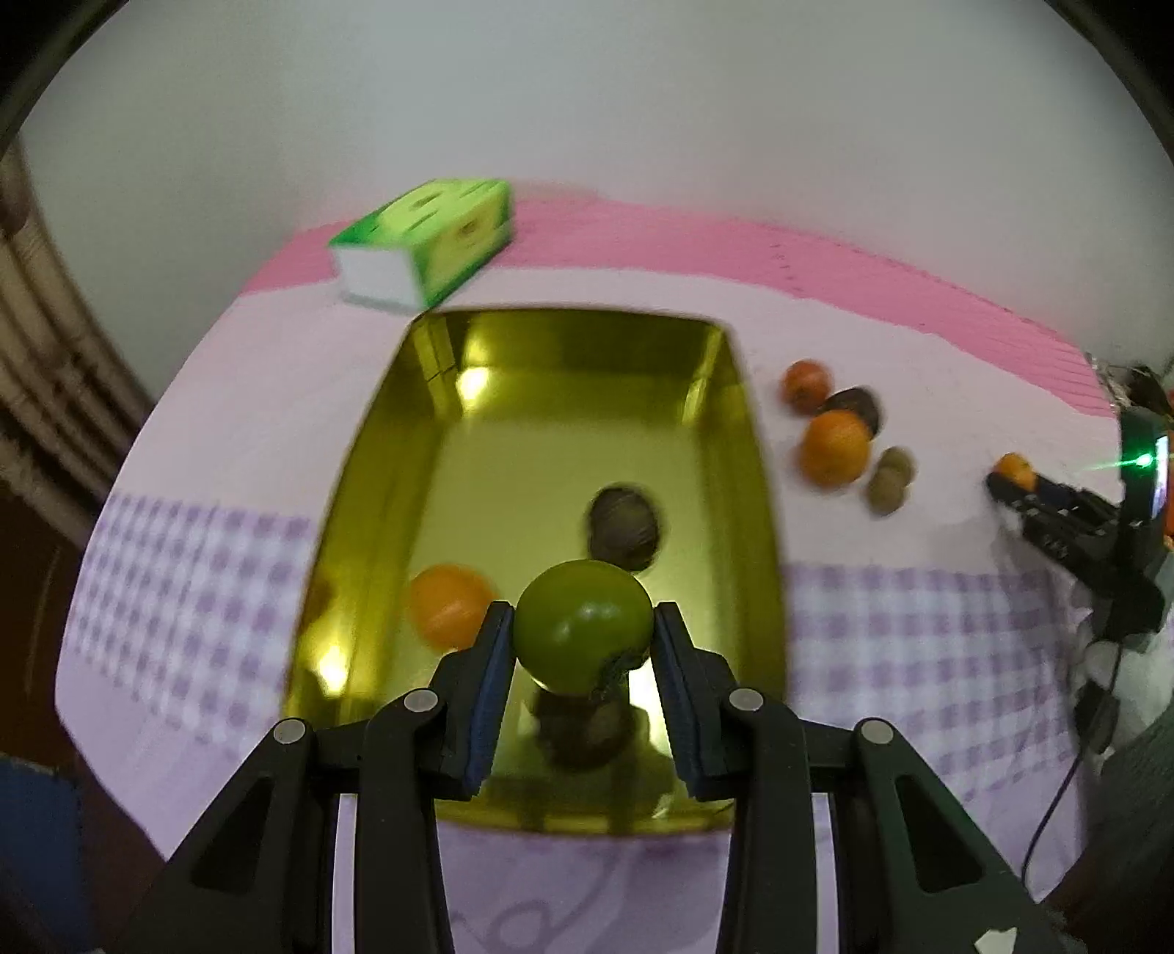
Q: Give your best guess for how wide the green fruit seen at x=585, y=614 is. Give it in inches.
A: 1.4 inches
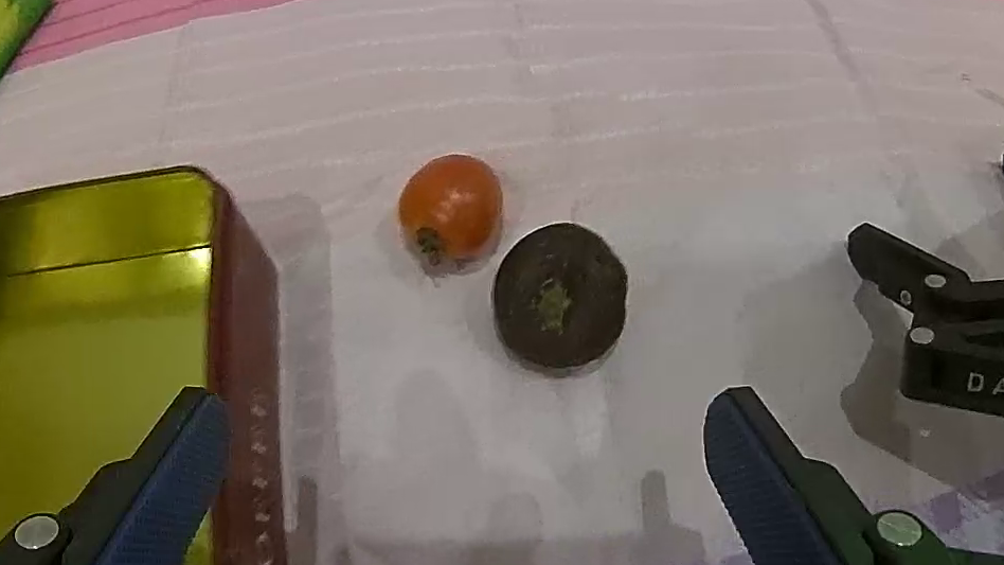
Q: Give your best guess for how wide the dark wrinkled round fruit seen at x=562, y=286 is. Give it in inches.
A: 1.5 inches
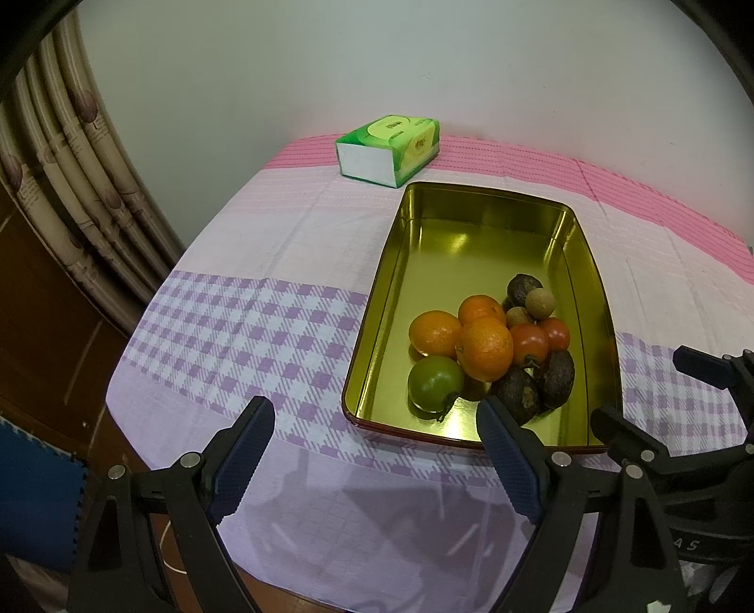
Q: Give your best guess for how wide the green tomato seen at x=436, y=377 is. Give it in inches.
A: 1.3 inches
